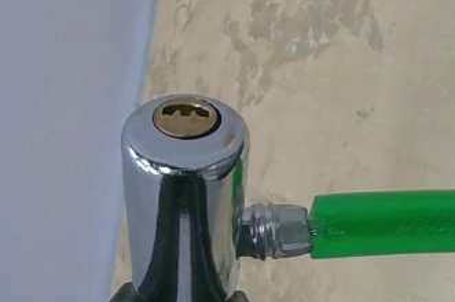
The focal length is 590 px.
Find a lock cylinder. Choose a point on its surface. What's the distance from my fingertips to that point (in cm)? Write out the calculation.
Where the fingertips would meet: at (186, 298), depth ≈ 14.8 cm
Lock cylinder: at (186, 135), depth ≈ 9.4 cm
Ahead = object depth − fingertip depth = 9.4 − 14.8 = -5.4 cm
Right of the fingertips ≈ 0.3 cm
Down from the fingertips ≈ -3.5 cm
Straight-line distance = √(ahead² + right² + down²) = √((-5.4)² + 0.3² + (-3.5)²) = 6.4 cm
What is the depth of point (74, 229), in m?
0.750
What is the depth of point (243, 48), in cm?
60.0
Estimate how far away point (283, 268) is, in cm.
53.8
